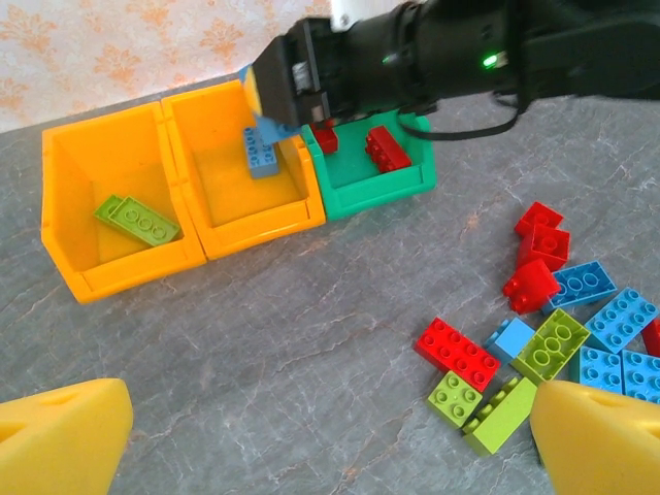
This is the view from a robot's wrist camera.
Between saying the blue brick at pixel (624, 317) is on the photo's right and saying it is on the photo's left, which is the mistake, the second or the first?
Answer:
the second
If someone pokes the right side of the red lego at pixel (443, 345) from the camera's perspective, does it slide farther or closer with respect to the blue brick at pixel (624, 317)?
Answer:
farther
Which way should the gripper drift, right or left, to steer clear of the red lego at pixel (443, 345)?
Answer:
left
